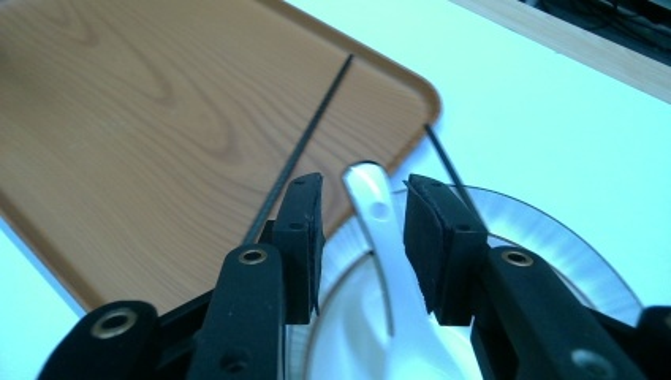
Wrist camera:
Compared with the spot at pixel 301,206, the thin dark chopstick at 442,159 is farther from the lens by 16.6 centimeters.
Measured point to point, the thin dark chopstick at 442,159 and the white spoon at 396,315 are 14.6 centimeters apart.
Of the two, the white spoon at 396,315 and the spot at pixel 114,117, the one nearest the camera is the white spoon at 396,315.
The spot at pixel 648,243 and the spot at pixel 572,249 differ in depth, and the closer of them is the spot at pixel 572,249.
